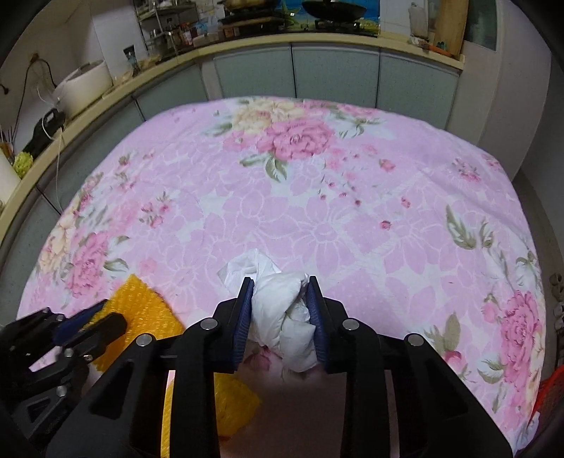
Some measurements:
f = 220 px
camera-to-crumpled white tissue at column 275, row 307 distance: 10.1 centimeters
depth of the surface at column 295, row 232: 15.7 centimeters
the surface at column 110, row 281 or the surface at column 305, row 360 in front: The surface at column 305, row 360
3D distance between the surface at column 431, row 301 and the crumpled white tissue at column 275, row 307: 10.3 centimeters
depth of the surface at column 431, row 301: 11.2 centimeters
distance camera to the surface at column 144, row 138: 28.1 centimeters
